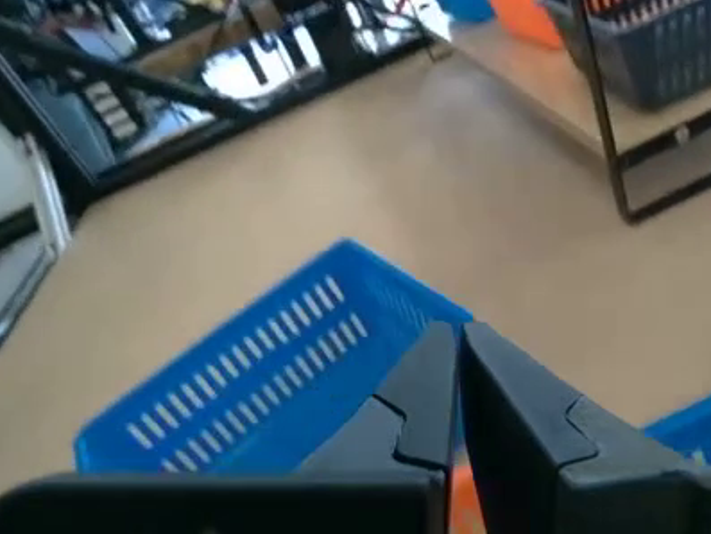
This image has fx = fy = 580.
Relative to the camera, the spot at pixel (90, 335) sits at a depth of 469mm.
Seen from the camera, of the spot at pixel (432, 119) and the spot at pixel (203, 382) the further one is the spot at pixel (432, 119).
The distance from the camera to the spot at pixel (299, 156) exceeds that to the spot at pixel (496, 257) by 252mm.
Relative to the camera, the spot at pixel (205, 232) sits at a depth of 520mm.
